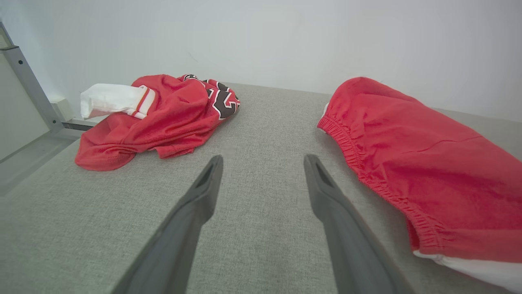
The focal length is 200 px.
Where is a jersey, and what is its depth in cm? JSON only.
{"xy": [171, 110], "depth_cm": 23.0}
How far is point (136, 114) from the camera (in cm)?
25.8
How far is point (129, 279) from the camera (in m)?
0.052
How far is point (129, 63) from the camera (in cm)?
63.0
